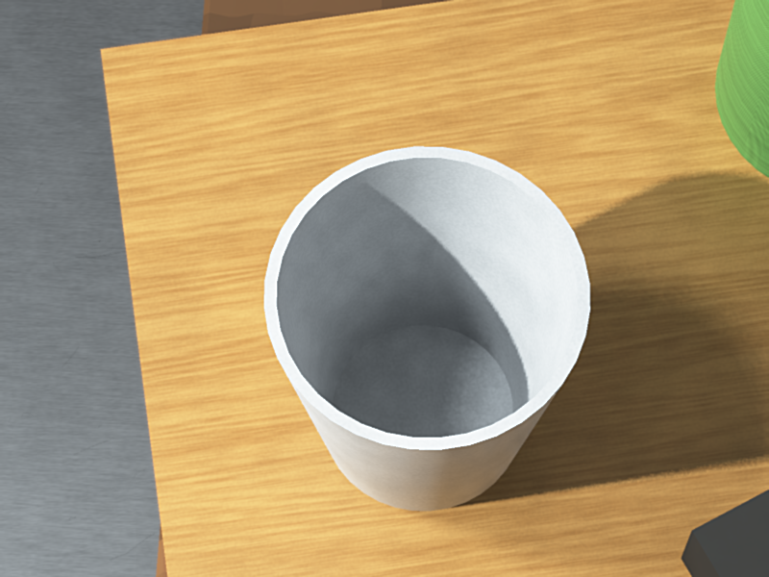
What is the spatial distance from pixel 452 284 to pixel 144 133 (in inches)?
4.36

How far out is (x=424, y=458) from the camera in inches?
24.65

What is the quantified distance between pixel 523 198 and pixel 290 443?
11.3cm

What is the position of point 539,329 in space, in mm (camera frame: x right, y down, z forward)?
(41, 11, 673)

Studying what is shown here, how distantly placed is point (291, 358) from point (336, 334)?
0.226 feet

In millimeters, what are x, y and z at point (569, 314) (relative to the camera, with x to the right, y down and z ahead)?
(46, 7, 638)

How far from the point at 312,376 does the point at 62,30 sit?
98.4 cm

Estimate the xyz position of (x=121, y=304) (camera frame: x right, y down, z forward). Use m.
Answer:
(-0.161, 0.010, 1.557)

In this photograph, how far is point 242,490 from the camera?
2.316ft

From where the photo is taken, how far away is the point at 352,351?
714 millimetres

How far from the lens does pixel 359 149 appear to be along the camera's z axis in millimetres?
745

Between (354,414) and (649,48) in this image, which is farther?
(649,48)

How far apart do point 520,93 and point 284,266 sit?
0.465 feet

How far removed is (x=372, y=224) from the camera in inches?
26.24

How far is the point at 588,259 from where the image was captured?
0.732 m

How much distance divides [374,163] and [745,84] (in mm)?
127

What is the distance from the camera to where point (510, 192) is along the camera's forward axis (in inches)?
25.40

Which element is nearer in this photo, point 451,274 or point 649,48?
point 451,274

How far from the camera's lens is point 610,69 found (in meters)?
0.754

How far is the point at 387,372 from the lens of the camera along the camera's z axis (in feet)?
2.344
